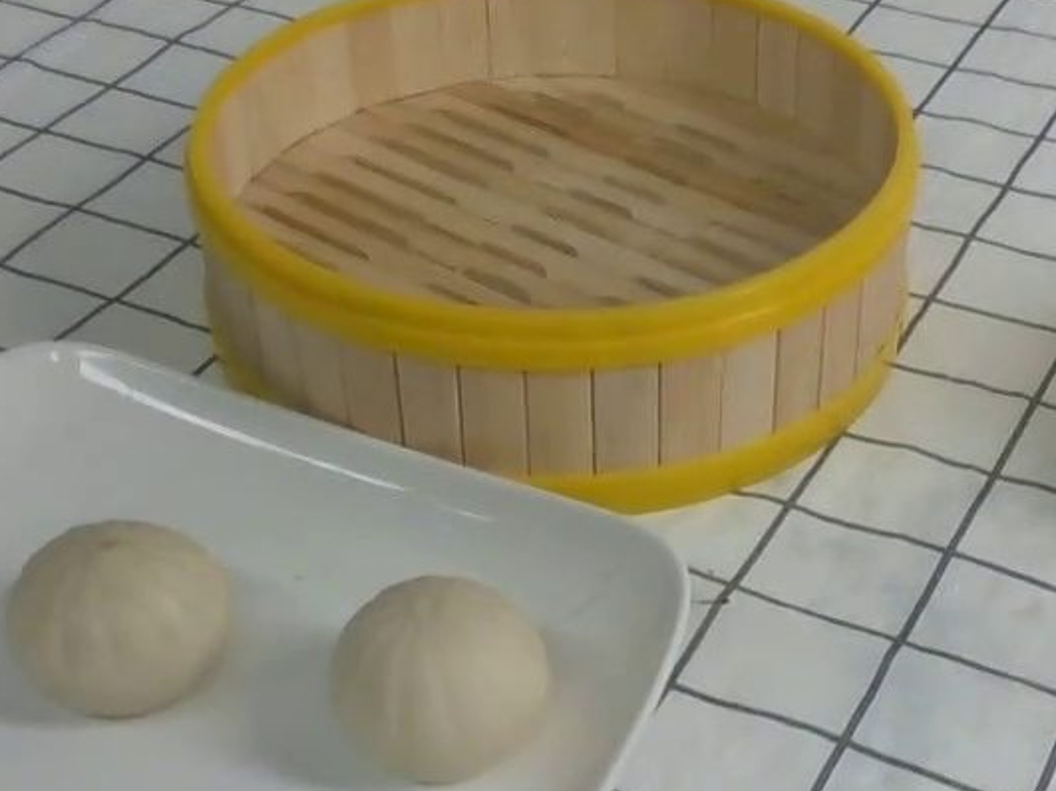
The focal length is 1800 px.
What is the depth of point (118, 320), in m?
0.59
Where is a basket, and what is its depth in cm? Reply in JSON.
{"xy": [555, 173], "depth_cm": 60.8}
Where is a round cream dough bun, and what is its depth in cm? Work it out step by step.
Location: (122, 591)
Opposite edges: (4, 620), (229, 620)
Size in pixels = 229 - 4 = 225 px
Actual size ≈ 5.2 cm
Depth = focal length · actual size / size in pixels = 1800 · 5.2 / 225 = 41.6 cm
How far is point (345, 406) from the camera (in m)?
0.51
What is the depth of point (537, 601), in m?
0.47
